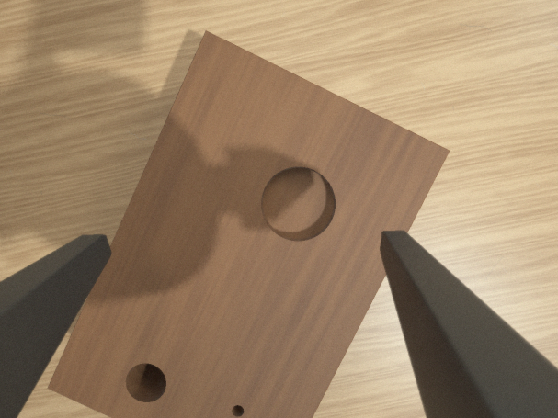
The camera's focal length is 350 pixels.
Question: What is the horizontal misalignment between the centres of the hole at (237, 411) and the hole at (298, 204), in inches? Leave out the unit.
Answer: 3.9

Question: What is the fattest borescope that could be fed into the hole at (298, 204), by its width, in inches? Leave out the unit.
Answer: 1.3

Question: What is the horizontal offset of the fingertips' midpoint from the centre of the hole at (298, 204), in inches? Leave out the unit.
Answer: 0.8

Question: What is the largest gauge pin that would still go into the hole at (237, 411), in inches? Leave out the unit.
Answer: 0.2

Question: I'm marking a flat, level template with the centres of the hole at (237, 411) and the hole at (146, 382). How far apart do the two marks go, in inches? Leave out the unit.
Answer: 1.7

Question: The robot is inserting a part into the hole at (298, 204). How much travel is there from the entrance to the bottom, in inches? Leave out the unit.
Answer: 0.3

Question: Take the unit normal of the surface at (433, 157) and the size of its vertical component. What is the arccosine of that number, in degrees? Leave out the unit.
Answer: 0

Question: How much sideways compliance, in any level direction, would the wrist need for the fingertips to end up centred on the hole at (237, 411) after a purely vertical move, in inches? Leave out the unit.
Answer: 3.4

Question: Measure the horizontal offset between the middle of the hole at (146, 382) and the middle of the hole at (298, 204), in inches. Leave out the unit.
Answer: 4.2

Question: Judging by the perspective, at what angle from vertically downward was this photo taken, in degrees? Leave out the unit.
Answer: 5

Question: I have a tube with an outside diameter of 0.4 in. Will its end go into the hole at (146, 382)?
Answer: yep

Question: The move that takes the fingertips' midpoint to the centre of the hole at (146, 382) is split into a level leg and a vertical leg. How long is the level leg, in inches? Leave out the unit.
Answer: 3.5

